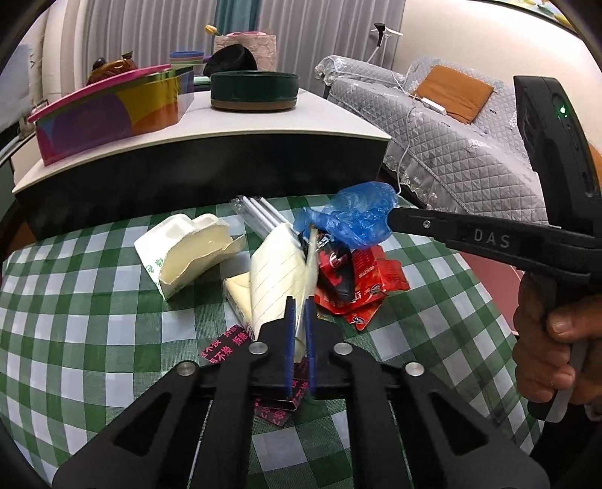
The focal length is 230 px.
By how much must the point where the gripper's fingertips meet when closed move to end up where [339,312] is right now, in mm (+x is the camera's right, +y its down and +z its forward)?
(34, 24, 65)

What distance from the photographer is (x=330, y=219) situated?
0.191 meters

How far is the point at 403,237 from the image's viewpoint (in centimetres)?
28.7

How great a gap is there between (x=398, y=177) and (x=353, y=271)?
896mm

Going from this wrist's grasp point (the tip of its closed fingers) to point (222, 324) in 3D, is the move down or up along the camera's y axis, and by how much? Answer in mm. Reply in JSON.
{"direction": "down", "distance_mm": 32}

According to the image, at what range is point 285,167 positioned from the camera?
281 mm

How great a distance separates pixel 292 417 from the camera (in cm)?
13.5

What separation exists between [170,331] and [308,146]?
0.827 feet

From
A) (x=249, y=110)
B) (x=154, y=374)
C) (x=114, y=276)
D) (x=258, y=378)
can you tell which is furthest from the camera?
(x=249, y=110)

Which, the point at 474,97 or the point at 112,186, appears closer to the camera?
the point at 112,186

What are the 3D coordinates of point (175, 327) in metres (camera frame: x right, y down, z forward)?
(-0.108, 0.071, 0.169)

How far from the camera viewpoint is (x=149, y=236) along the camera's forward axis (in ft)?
0.701

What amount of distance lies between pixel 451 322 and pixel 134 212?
1.325 ft

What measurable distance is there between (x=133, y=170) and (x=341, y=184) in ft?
0.922

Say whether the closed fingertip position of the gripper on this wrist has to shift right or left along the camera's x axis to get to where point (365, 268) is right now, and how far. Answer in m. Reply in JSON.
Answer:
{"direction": "right", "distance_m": 0.058}

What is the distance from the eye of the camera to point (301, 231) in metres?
0.208

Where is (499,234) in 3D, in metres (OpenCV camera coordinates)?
(0.081, -0.004, 0.069)

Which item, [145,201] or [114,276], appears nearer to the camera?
[114,276]

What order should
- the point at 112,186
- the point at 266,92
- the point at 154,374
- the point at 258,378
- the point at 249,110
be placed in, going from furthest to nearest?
1. the point at 249,110
2. the point at 266,92
3. the point at 112,186
4. the point at 154,374
5. the point at 258,378

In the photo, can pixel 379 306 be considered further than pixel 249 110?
No

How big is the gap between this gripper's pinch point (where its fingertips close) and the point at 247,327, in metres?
0.057

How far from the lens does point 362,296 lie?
0.193m

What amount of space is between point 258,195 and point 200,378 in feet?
0.846

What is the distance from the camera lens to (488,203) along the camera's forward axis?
0.560 meters

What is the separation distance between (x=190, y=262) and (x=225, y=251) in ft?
0.112

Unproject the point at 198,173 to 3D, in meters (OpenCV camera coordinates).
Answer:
(-0.122, -0.085, 0.245)

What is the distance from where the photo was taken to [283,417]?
0.411 feet
